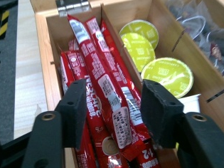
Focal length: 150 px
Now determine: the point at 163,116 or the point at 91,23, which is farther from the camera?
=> point at 91,23
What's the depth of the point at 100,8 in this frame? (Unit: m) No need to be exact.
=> 0.19
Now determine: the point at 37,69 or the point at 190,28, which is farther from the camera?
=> point at 37,69
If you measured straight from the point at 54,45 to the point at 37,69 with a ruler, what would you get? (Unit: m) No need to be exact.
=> 0.05
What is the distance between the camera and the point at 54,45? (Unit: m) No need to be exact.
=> 0.20
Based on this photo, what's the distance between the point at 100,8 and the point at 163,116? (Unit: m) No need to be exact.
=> 0.16
